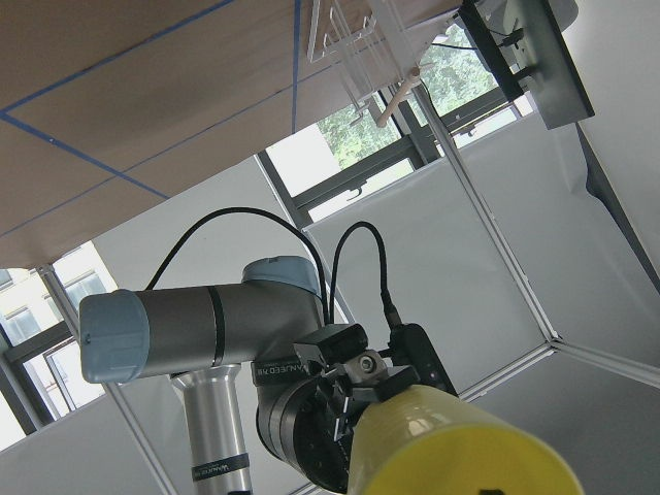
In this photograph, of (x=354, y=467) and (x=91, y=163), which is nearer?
(x=354, y=467)

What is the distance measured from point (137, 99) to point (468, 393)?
1161 millimetres

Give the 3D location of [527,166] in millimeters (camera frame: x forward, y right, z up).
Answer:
(2781, 1142, 486)

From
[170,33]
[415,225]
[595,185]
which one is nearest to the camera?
[170,33]

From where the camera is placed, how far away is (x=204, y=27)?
1.995ft

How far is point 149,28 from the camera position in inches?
21.58

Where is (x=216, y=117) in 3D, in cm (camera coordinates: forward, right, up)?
(93.2, -22.2, 25.9)

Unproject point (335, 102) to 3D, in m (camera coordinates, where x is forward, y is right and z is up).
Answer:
(1.297, 0.014, 0.400)

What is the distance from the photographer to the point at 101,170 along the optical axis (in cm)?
88.5

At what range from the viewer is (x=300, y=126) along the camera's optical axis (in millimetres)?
1341

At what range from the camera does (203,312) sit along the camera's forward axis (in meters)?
0.433

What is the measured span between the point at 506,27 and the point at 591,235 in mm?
2013

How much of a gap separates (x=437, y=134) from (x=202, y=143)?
691mm

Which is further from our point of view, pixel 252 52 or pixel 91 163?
pixel 91 163

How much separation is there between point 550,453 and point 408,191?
2535mm

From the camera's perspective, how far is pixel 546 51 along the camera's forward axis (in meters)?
0.973

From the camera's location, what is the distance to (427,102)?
1.374m

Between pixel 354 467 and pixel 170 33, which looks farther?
pixel 170 33

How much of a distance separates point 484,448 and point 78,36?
54.5 centimetres

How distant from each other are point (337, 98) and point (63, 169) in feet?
2.336

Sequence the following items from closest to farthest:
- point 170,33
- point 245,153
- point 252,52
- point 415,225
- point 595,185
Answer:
point 170,33, point 252,52, point 245,153, point 415,225, point 595,185

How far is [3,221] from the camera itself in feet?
2.855

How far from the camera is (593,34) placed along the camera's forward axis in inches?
92.03
